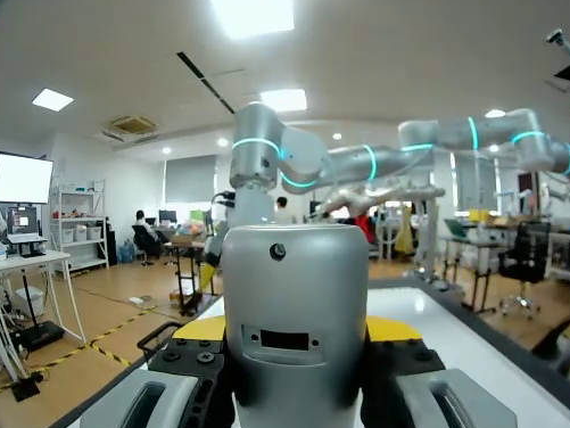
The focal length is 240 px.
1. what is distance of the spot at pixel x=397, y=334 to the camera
0.08 m
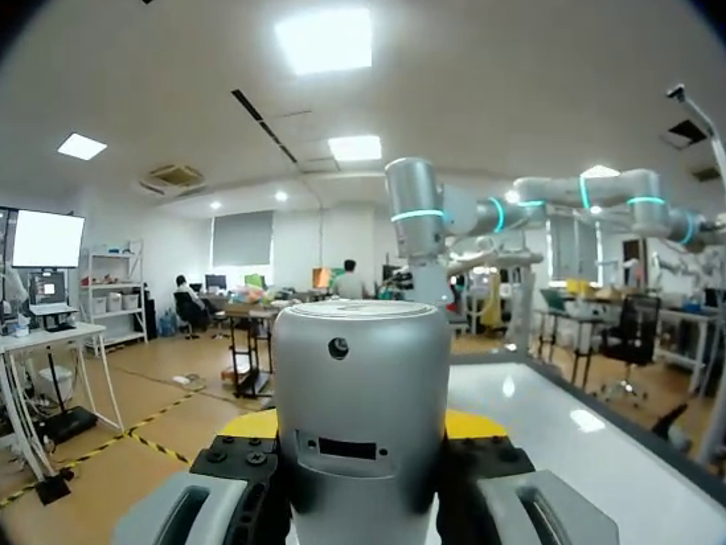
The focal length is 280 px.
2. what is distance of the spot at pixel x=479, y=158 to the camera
3.39 m
